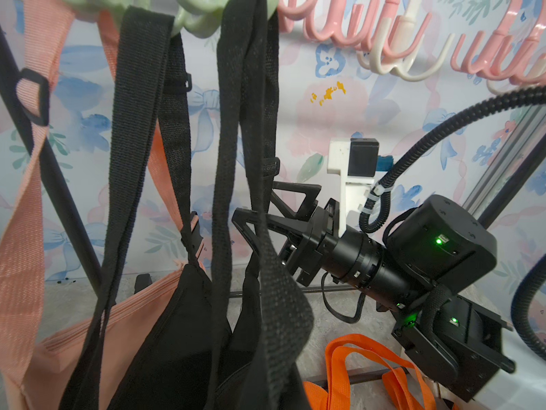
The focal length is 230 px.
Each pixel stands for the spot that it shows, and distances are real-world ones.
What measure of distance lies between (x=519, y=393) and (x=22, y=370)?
393mm

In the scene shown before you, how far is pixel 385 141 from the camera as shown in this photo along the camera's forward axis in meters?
0.544

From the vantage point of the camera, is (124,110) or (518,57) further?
(518,57)

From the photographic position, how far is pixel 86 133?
378 mm

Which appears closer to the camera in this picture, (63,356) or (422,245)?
(422,245)

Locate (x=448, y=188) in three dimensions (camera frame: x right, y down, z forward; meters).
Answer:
(0.526, -0.046, 0.683)

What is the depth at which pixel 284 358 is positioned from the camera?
0.067 meters

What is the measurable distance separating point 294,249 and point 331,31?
174mm

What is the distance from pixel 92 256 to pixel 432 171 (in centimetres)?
75.9

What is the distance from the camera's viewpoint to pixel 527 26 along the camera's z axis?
478 mm

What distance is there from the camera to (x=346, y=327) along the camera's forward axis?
1.687 ft

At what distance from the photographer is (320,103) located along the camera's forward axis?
0.457 m

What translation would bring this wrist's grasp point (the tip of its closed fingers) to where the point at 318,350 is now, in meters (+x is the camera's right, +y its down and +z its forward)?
(0.093, 0.226, 0.367)

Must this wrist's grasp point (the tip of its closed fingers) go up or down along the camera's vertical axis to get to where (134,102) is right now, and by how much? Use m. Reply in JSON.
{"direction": "up", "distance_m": 0.107}

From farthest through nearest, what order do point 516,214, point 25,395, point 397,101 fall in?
1. point 516,214
2. point 397,101
3. point 25,395

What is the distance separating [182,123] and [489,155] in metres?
0.833

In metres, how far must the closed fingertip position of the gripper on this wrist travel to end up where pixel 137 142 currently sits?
0.124

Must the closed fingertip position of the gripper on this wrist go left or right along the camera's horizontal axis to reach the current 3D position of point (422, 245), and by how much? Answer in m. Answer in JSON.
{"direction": "right", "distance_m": 0.128}

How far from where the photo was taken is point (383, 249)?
23.8 centimetres

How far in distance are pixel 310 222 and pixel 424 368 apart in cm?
16.2

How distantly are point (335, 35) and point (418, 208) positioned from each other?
155 mm

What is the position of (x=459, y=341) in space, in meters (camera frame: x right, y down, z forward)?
(0.159, 0.109, 0.192)

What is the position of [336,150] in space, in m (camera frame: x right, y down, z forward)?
(0.059, -0.047, 0.213)

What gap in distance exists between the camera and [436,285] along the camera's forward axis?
20.3 cm

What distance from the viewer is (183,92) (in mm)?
182

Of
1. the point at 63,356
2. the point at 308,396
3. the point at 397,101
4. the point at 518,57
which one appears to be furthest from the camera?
the point at 397,101

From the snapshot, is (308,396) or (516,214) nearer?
(308,396)
